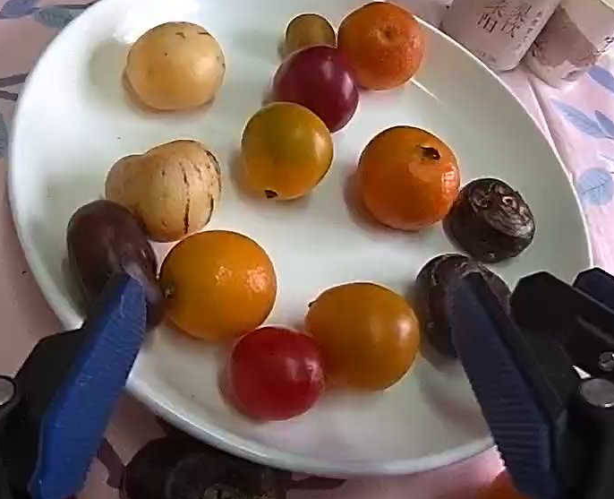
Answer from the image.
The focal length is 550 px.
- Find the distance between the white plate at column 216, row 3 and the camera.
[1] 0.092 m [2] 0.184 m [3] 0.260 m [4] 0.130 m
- [3]
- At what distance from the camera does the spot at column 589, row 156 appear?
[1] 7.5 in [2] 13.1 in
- [2]
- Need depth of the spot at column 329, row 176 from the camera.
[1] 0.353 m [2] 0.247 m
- [2]
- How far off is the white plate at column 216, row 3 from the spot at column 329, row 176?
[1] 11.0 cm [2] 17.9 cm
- [1]
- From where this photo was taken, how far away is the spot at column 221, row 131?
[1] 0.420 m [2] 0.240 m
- [2]
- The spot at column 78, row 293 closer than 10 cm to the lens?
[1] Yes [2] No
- [2]
